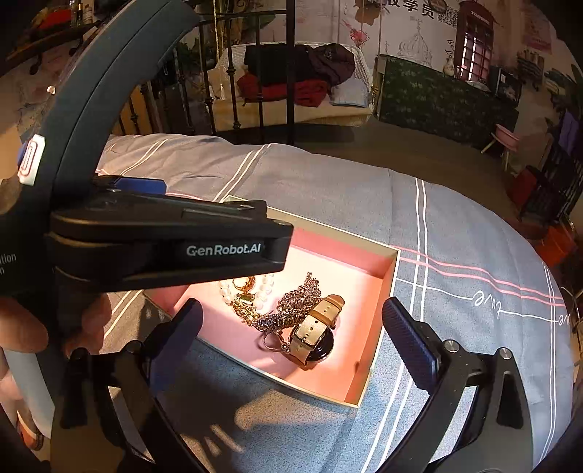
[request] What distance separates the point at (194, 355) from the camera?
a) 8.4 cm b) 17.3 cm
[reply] b) 17.3 cm
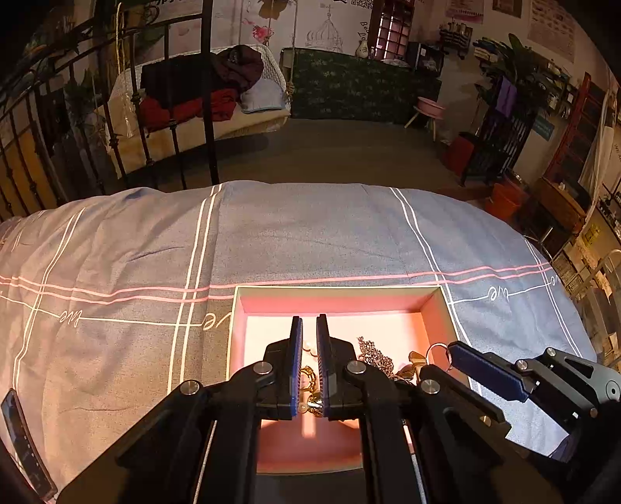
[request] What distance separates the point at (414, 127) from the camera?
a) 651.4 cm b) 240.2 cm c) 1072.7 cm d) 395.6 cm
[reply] b) 240.2 cm
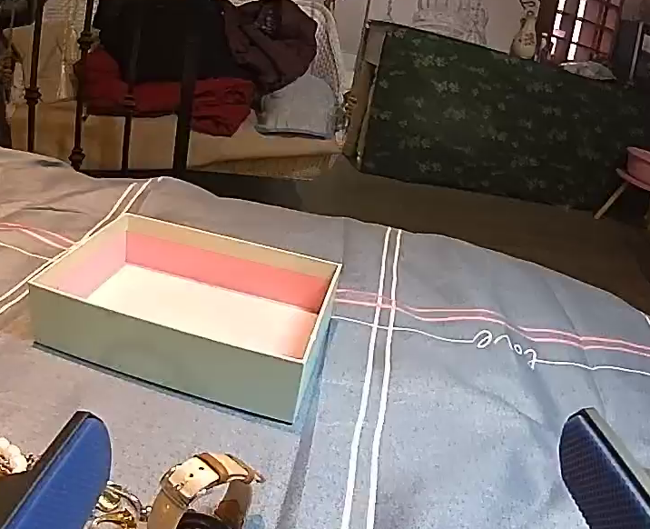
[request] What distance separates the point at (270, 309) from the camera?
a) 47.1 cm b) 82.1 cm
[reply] a) 47.1 cm
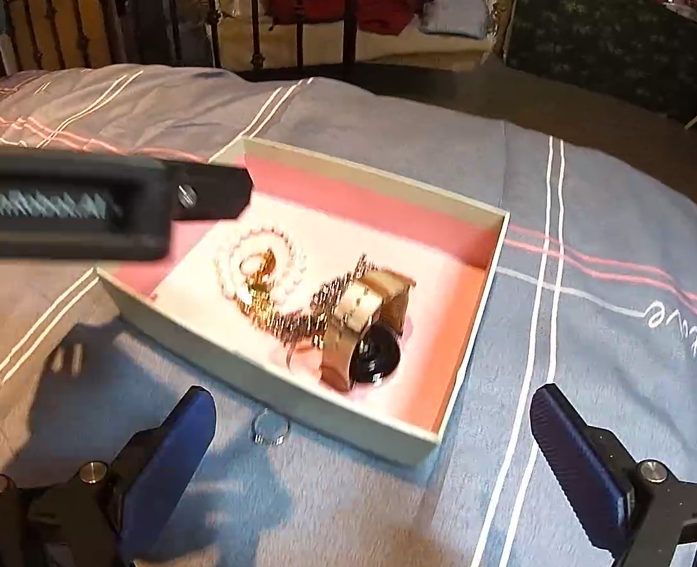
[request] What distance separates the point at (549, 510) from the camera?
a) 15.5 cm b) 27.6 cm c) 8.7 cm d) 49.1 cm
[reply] a) 15.5 cm
